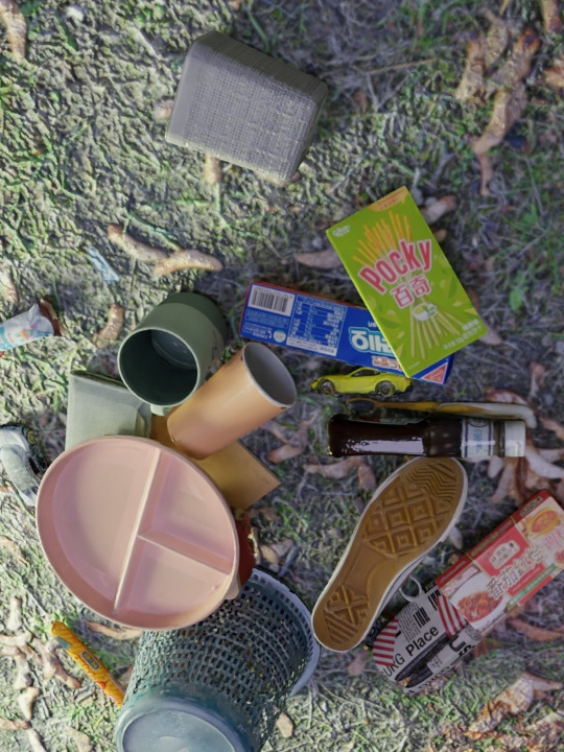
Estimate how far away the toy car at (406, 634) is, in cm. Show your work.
Edge pixels: (442, 608), (380, 671)
True span across the line of sight ~ 10.3 cm
Span in the image = sqrt((442 - 380)**2 + (671 - 608)**2) = 88 px
Focal length ~ 960 px
Depth = focal length * true span / span in the image = 960 * 10.3 / 88 = 112.4 cm
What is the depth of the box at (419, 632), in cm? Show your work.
Edge pixels: (383, 675), (453, 604)
True span across the line of sight ~ 11.1 cm
Span in the image = sqrt((453 - 383)**2 + (675 - 604)**2) = 100 px
Depth = focal length * true span / span in the image = 960 * 11.1 / 100 = 106.6 cm
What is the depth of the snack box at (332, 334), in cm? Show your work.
Edge pixels: (244, 307), (453, 360)
True span across the line of sight ~ 20.9 cm
Span in the image = sqrt((453 - 244)**2 + (360 - 307)**2) = 216 px
Depth = focal length * true span / span in the image = 960 * 20.9 / 216 = 92.9 cm
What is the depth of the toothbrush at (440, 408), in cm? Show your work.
Edge pixels: (347, 406), (533, 412)
True span across the line of sight ~ 19.0 cm
Span in the image = sqrt((533 - 347)**2 + (412 - 406)**2) = 186 px
Depth = focal length * true span / span in the image = 960 * 19.0 / 186 = 98.1 cm
